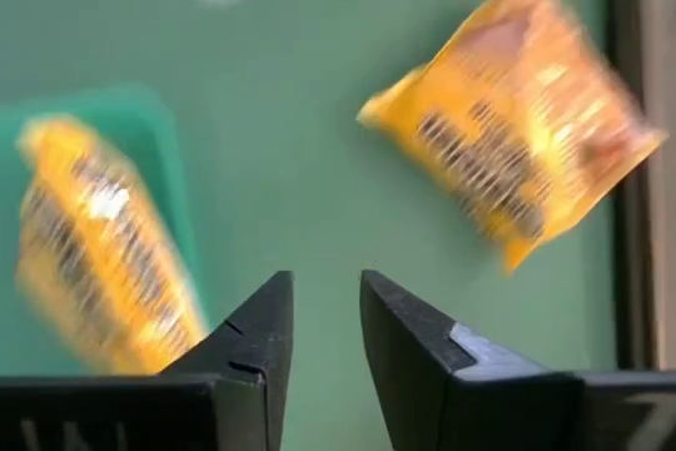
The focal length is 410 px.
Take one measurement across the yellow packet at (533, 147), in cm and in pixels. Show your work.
Physical size ≈ 13.7 cm
Endpoints: (446, 43), (587, 212)
Apparent size = √((587 − 446)² + (212 − 43)²) = 220 px
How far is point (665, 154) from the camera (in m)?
0.278
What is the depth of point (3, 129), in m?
0.237
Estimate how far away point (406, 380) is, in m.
0.074
